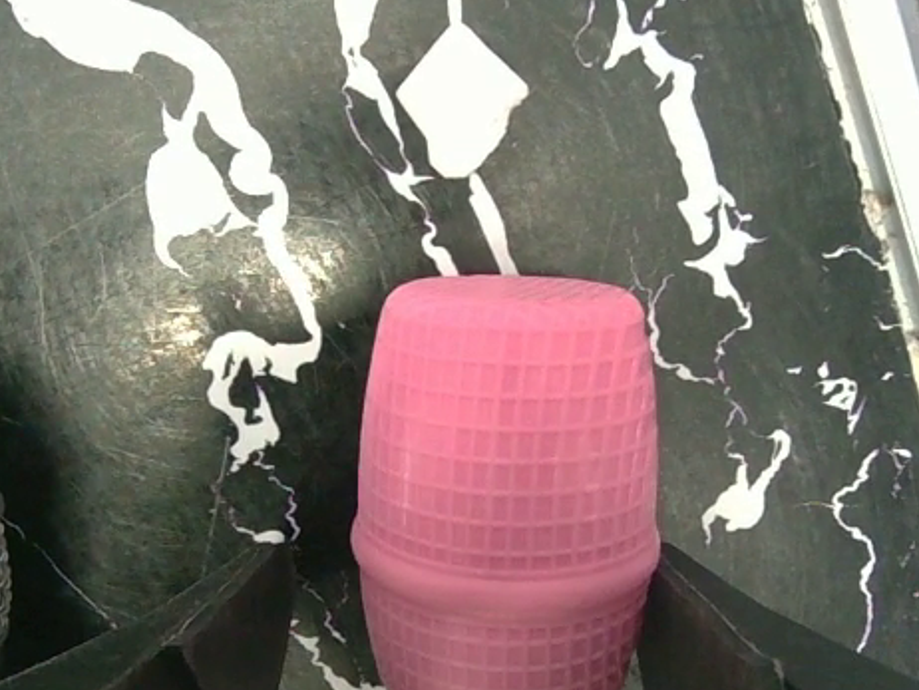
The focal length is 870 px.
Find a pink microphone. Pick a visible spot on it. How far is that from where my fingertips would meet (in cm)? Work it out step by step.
Where the fingertips would meet: at (460, 557), depth: about 14.9 cm
Pink microphone: at (508, 557), depth: about 10.7 cm
Forward = object depth - fingertip depth = 10.7 - 14.9 = -4.2 cm
Right of the fingertips: about 0.6 cm
Down from the fingertips: about -0.5 cm
Straight-line distance = sqrt(forward^2 + right^2 + down^2) = sqrt((-4.2)^2 + 0.6^2 + (-0.5)^2) = 4.3 cm
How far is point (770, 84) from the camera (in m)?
0.14
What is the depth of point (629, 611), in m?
0.12
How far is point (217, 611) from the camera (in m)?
0.11
